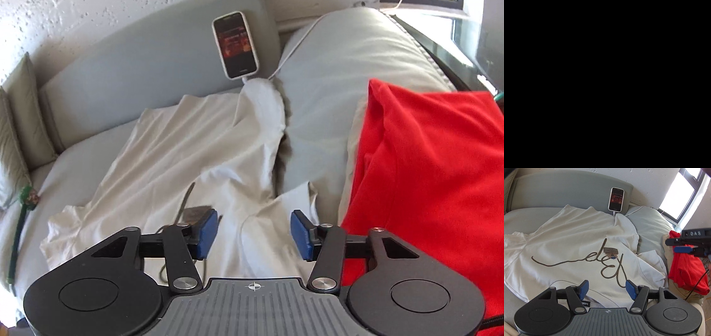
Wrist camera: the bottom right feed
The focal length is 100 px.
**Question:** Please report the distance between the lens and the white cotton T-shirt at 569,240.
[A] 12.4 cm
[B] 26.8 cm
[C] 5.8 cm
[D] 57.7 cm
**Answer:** B

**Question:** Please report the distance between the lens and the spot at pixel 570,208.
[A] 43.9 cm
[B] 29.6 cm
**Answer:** A

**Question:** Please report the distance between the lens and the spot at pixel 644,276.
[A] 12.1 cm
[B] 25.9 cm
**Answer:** B

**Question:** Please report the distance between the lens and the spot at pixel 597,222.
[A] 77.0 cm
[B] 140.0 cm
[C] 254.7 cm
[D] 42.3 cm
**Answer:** D

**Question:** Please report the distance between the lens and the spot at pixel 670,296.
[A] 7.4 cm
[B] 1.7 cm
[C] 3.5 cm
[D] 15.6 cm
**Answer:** A

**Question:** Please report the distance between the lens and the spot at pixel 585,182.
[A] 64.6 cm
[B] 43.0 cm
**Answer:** B

